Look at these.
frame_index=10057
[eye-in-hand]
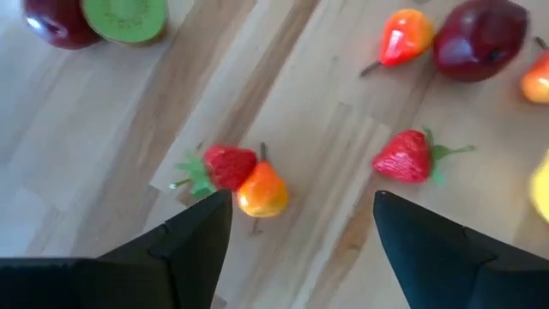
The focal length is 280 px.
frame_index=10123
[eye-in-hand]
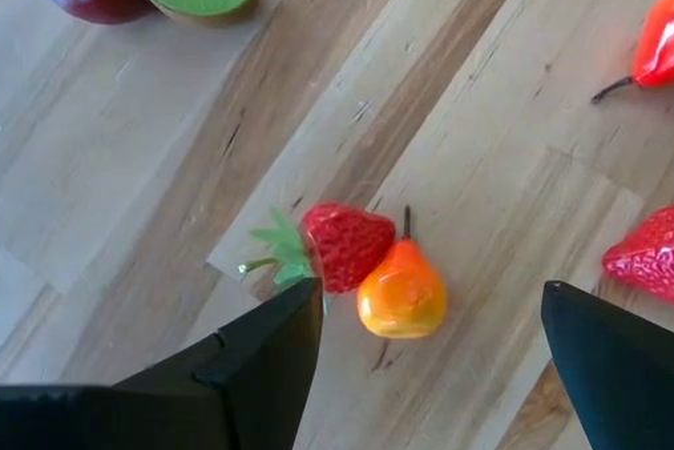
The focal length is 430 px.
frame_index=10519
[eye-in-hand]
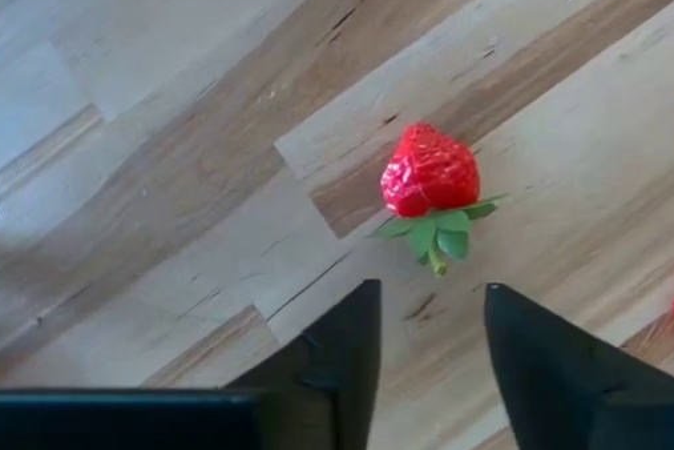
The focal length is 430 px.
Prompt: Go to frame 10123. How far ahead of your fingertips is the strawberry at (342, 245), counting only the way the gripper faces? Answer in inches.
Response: About 1.4 inches.

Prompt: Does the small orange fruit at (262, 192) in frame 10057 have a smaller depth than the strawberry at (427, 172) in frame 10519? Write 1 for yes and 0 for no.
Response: 0

